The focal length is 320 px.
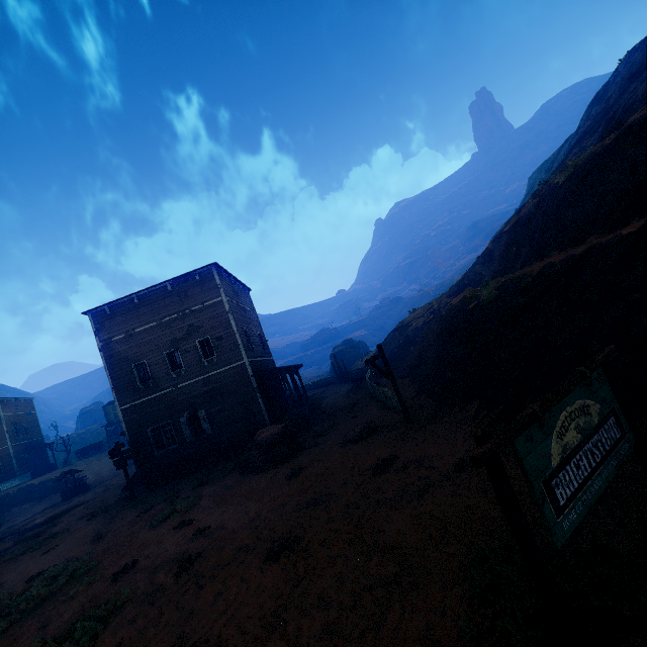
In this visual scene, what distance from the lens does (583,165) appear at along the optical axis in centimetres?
1142

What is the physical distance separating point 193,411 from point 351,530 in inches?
567

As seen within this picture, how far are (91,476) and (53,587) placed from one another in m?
32.8

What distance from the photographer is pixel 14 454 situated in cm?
4078

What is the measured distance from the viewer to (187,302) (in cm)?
1930

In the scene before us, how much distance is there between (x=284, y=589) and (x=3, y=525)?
3710cm

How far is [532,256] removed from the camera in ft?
42.7

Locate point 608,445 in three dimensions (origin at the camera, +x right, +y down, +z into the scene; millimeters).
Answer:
(3639, 1558, 4137)

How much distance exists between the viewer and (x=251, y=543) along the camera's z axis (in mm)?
7699

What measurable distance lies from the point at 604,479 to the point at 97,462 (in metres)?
51.3

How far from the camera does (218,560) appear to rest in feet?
24.7

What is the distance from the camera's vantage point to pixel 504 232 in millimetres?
20422

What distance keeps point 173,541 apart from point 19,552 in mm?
12921

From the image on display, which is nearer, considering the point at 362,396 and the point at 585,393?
the point at 585,393

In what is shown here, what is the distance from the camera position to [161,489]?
17.3 metres

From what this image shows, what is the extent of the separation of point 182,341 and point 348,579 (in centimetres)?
1658

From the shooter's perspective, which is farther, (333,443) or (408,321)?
(408,321)

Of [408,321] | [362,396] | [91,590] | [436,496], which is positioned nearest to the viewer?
[436,496]

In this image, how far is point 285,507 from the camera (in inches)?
353

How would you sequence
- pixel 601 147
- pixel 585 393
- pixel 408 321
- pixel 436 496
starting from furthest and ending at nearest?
pixel 408 321, pixel 601 147, pixel 436 496, pixel 585 393

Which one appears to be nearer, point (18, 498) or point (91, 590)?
point (91, 590)

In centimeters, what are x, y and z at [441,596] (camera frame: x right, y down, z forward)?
(159, 369, 436)

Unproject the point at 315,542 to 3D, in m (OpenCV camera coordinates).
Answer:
(-0.16, 4.59, 6.78)
